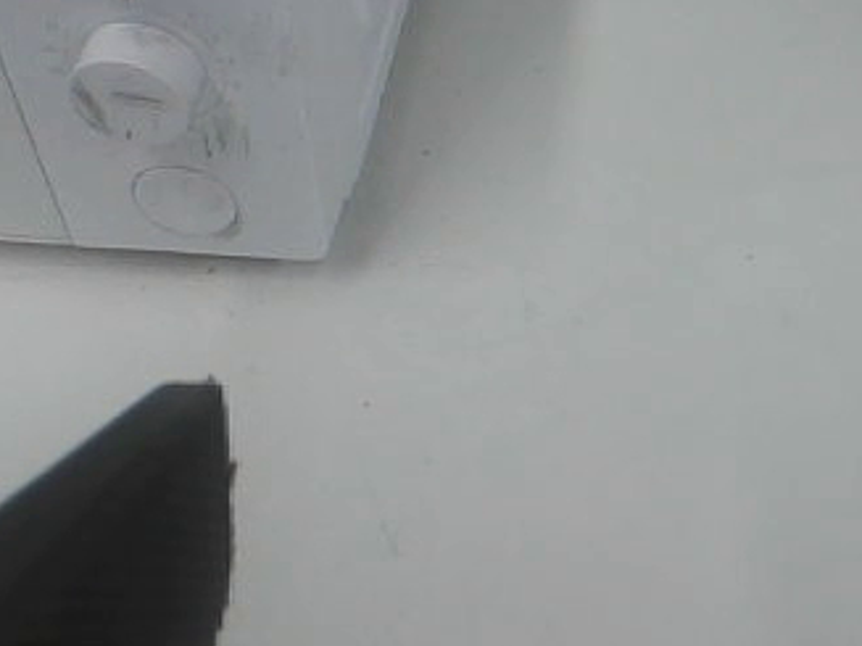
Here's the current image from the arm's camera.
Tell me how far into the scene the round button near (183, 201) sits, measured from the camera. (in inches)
18.0 inches.
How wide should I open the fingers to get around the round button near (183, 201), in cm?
3.6 centimetres.
